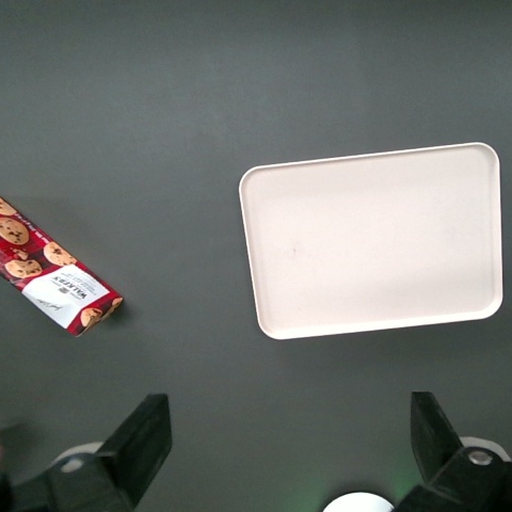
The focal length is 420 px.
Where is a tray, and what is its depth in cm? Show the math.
Location: (382, 240)
Opposite edges: (248, 255), (501, 228)
Apparent size = √((501 - 248)² + (255 - 228)²) = 254 px
Actual size ≈ 35.8 cm
Distance from the camera = focal length · actual size / apparent size = 420 · 35.8 / 254 = 59.2 cm
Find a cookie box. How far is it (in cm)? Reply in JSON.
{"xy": [10, 244], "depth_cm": 53.3}
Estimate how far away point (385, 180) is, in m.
0.571
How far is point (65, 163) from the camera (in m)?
0.566
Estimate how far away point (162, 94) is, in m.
0.548
